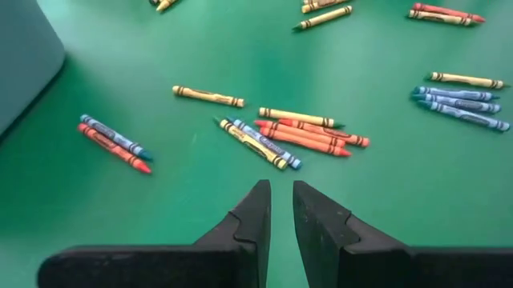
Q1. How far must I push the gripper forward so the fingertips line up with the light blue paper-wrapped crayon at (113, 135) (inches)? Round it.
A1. ~6 in.

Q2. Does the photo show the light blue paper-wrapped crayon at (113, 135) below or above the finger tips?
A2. Above.

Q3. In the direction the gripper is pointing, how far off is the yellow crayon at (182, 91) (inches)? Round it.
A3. ~7 in.

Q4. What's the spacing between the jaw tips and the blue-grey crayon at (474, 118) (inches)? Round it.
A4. ~11 in.

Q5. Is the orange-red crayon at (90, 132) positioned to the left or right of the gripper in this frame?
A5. Left.

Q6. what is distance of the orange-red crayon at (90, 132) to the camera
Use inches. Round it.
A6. ~10 in.

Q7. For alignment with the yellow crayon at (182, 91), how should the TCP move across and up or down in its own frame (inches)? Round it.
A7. Left by 4 in, then up by 1 in.

